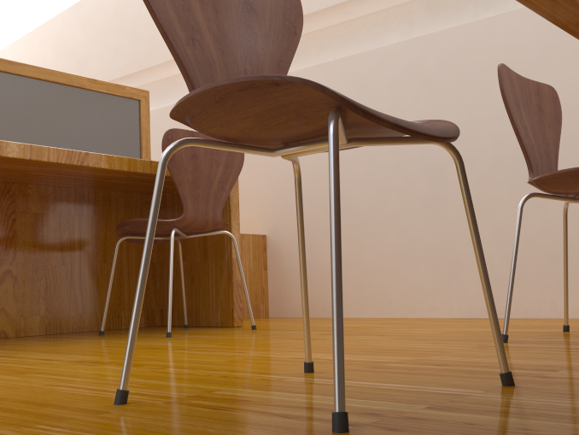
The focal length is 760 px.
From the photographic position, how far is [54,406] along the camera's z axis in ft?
3.25

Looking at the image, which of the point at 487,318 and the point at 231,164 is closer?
the point at 231,164

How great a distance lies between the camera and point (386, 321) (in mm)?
3005

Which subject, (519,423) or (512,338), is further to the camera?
(512,338)

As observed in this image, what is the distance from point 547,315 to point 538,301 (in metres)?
0.06

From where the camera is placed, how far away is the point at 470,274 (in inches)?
123

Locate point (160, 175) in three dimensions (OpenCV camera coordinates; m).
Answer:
(-0.18, -0.06, 1.04)

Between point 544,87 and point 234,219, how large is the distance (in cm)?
127

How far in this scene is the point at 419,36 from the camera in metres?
3.32

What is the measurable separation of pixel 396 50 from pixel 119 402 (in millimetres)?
2687

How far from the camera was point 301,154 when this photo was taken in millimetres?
1096

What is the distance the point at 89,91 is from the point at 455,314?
5.76 ft

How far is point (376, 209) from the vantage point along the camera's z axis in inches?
135

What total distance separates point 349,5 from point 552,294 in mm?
1649

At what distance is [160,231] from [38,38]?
3.24 meters

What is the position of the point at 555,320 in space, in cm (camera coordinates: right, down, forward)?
(94, 37, 272)

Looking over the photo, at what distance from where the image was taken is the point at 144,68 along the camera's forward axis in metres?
4.50

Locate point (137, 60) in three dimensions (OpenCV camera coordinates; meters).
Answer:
(-0.92, -0.94, 4.55)

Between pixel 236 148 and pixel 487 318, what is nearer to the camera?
pixel 236 148

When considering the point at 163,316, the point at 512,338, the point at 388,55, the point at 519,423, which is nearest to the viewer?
the point at 519,423

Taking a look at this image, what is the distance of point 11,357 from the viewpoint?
1.79m

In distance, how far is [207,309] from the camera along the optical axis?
9.79ft

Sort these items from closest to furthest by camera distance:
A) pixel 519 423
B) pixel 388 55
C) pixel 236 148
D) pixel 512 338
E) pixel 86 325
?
1. pixel 519 423
2. pixel 236 148
3. pixel 512 338
4. pixel 86 325
5. pixel 388 55
